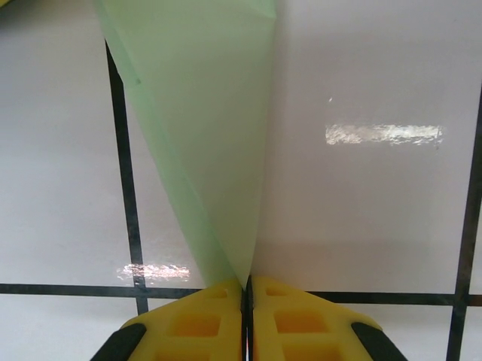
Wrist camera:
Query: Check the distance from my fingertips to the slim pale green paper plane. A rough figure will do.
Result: 7 cm
